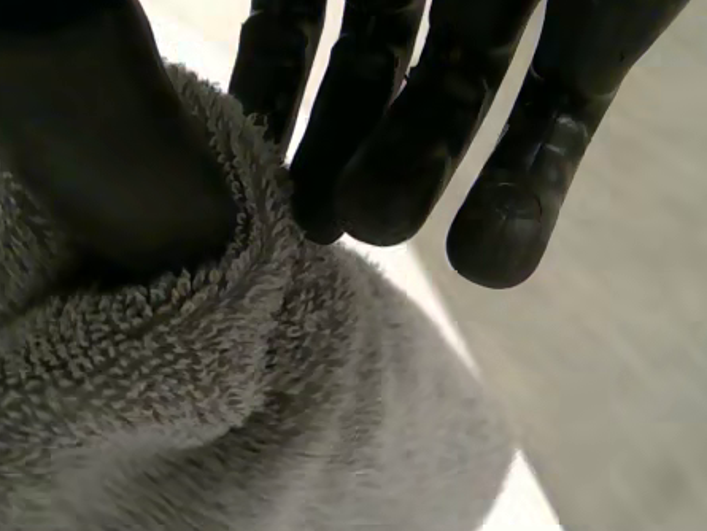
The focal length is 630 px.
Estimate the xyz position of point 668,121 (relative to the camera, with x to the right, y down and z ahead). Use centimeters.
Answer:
(32.3, -14.8, 67.9)

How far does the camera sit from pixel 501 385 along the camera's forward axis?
0.697 m

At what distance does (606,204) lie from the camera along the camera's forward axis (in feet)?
2.267

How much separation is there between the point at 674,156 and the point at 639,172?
34 millimetres

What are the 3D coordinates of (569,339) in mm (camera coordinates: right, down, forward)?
(224, 78, 670)

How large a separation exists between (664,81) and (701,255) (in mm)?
197

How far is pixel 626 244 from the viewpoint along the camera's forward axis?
666 mm

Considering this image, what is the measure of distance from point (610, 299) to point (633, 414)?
0.116 metres

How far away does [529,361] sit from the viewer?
68.8cm

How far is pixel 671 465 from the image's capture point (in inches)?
22.94

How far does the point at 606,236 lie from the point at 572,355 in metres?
0.130

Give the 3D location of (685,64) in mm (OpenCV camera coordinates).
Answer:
(344, -208, 687)

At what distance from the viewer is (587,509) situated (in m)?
0.611

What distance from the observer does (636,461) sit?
599 millimetres

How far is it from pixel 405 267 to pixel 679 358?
302 mm

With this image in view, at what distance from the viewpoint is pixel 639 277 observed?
2.129 ft

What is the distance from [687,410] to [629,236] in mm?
181

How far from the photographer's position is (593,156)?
2.349 feet

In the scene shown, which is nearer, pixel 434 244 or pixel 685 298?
pixel 685 298
